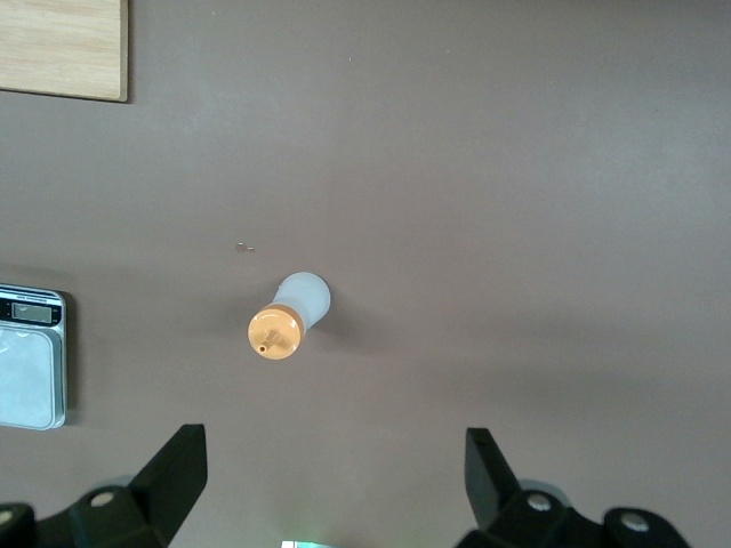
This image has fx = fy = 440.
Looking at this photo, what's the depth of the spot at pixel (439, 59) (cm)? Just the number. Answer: 53.3
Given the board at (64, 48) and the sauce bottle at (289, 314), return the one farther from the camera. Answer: board
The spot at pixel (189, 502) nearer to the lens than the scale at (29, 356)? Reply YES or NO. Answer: YES
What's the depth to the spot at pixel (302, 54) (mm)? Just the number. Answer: 539
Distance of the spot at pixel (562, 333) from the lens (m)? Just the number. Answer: 0.589
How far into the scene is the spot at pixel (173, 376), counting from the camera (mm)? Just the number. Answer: 628
